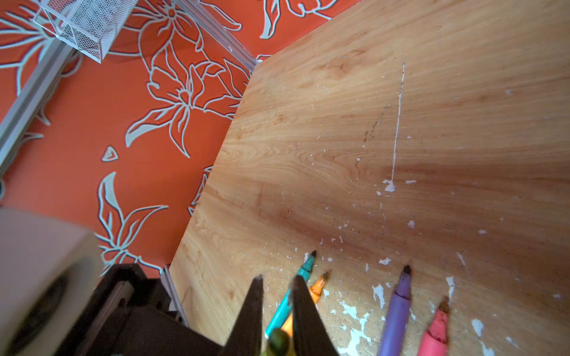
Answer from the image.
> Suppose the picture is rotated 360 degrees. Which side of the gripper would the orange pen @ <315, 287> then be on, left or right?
right
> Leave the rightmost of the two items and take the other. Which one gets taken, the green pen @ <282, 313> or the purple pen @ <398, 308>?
the green pen
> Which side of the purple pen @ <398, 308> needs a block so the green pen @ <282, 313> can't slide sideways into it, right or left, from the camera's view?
left
